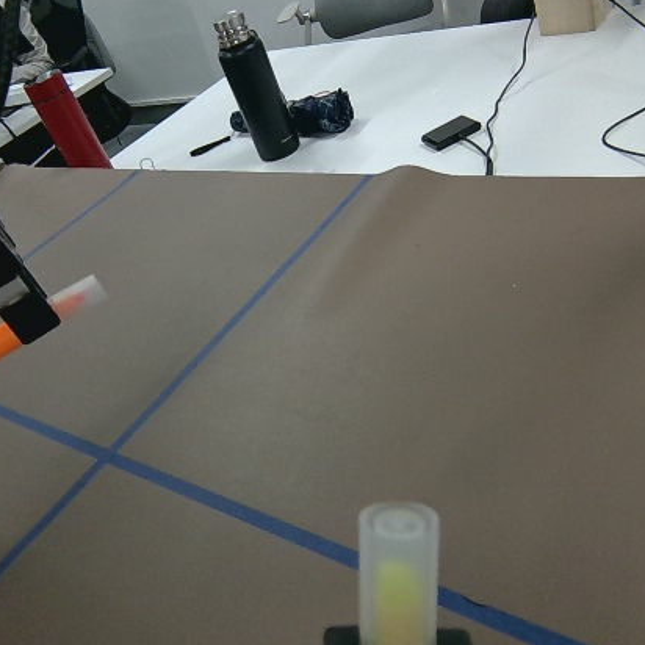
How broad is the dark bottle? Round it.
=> 7 cm
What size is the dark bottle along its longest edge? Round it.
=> 22 cm
